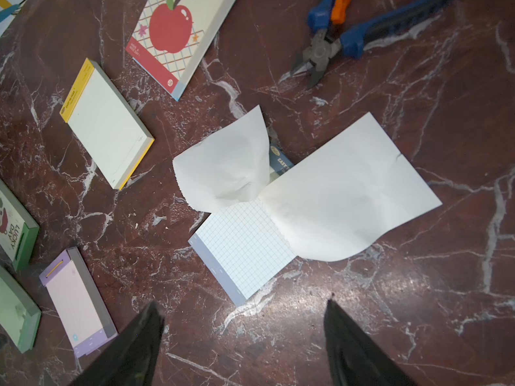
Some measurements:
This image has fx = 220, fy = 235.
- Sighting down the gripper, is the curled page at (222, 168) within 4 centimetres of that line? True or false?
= True.
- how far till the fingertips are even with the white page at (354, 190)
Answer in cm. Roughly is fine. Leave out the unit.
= 12
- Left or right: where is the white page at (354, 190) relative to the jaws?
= right
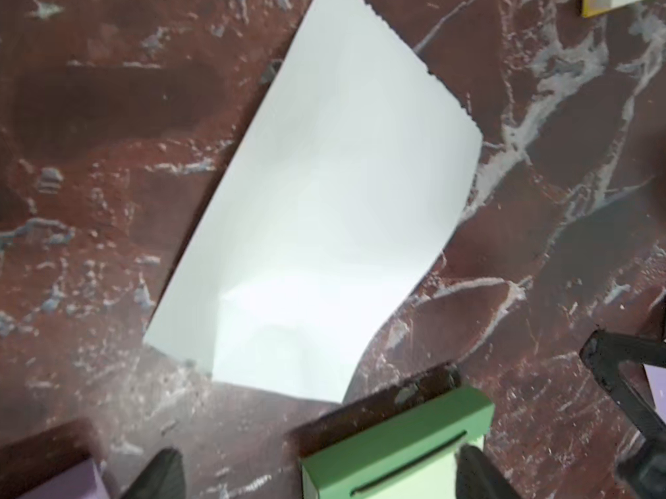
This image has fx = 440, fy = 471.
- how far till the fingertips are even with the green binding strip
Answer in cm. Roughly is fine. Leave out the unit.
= 5
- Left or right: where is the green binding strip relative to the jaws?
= right
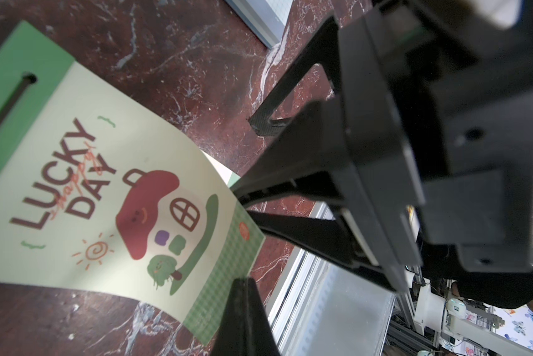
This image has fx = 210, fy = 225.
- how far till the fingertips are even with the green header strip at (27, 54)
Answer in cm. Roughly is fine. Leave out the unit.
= 3
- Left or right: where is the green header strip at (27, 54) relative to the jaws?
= left
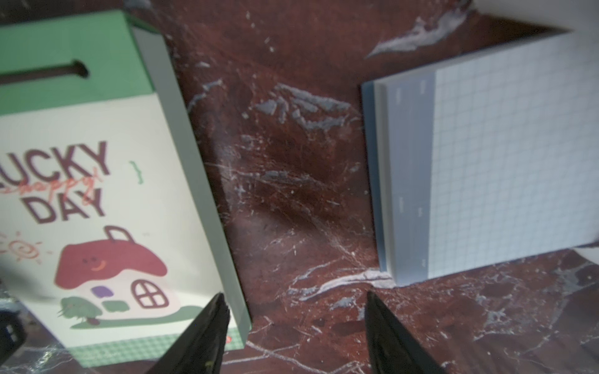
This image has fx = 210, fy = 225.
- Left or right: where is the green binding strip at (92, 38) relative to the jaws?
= left
